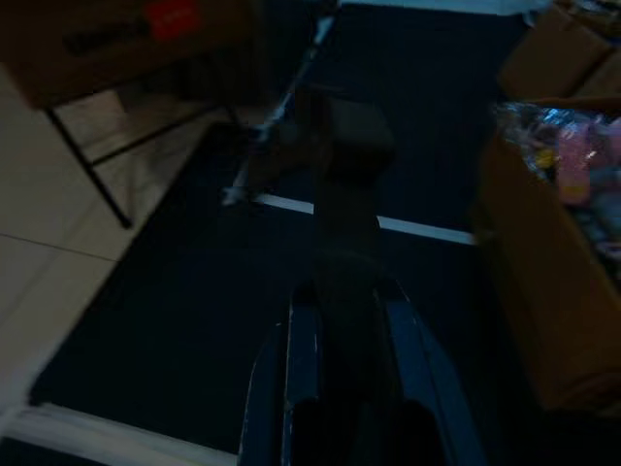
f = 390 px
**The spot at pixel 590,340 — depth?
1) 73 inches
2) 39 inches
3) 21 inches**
3

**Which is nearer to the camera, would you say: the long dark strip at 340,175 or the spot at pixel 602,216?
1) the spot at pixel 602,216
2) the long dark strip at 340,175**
2

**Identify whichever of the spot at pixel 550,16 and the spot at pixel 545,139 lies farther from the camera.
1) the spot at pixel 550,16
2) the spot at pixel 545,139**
1

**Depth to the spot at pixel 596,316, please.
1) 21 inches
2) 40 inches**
1

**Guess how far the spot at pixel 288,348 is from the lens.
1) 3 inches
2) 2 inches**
1

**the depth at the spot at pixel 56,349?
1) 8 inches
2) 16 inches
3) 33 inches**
3

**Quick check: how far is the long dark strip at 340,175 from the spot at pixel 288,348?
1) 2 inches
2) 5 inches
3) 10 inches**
1

